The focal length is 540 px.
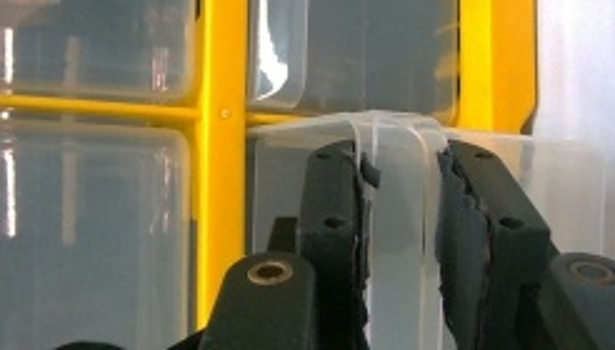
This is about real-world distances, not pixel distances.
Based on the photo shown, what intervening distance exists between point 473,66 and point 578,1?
0.04 m

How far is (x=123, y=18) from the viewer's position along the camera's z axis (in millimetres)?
148

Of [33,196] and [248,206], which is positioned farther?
[248,206]

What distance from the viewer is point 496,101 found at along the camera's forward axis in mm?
184

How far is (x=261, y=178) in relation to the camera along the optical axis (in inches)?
6.36

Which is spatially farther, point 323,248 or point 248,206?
point 248,206

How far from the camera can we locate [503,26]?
0.609ft

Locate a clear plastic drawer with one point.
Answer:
(398,283)

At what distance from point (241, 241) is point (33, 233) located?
0.05 m

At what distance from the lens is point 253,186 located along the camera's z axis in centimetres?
16.1

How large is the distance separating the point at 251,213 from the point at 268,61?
44 millimetres

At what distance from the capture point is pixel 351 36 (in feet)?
0.57

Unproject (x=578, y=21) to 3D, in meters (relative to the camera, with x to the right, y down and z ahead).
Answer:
(0.093, -0.052, 0.177)

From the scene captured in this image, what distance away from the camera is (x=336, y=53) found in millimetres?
170

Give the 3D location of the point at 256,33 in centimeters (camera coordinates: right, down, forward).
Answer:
(-1.4, -4.0, 15.6)

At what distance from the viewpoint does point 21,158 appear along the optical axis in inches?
5.46

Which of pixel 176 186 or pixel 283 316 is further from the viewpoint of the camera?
pixel 176 186
